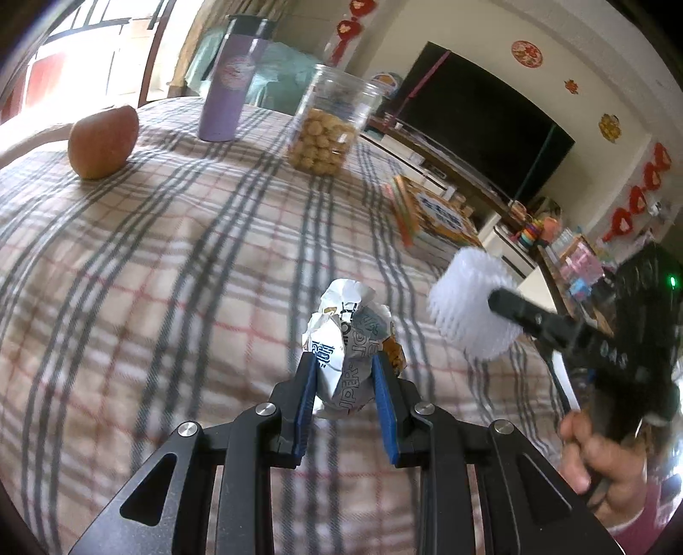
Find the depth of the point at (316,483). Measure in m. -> About 0.102 m
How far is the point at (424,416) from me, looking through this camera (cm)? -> About 7.4 cm
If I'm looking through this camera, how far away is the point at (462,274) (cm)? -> About 14.0 cm
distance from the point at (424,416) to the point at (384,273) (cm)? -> About 16.3 cm
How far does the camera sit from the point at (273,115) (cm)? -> About 43.4 cm
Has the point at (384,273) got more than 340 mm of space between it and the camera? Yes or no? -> No
